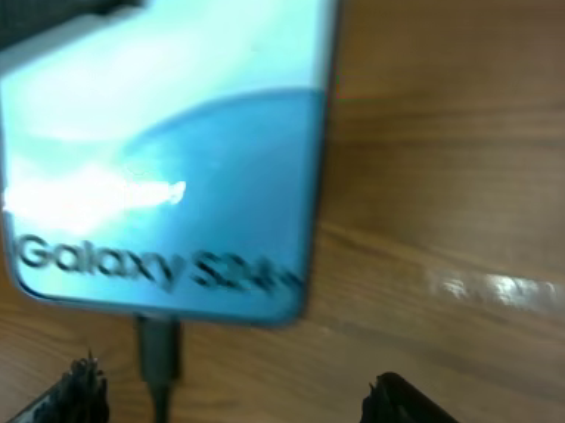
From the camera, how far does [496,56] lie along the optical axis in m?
0.372

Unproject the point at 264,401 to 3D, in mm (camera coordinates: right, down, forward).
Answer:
(-15, 158, 393)

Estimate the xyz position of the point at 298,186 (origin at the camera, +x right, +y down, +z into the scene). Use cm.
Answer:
(0.3, -0.5, 10.1)

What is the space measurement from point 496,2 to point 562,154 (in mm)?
128

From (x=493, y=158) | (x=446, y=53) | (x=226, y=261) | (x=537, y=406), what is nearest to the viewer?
(x=226, y=261)

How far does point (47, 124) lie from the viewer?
10.5 centimetres

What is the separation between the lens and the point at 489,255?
0.351 metres

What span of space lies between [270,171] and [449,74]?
324 millimetres

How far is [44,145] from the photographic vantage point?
0.351 feet

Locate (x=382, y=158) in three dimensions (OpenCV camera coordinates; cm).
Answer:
(7.9, -4.2, 39.0)

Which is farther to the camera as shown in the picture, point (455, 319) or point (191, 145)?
point (455, 319)

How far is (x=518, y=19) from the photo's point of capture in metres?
0.370

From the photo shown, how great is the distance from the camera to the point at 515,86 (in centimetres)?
36.4

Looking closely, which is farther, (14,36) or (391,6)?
(391,6)

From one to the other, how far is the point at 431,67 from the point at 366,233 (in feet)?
0.463

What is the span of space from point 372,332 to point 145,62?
314mm

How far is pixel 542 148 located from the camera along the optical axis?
0.351m

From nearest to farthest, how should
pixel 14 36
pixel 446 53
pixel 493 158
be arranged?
pixel 14 36, pixel 493 158, pixel 446 53

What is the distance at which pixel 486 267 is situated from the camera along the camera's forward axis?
35.1 centimetres

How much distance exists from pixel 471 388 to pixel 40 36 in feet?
1.128

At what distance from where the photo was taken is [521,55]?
36.6cm

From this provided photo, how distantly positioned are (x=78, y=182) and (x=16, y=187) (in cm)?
1.6

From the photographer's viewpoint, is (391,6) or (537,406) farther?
(391,6)
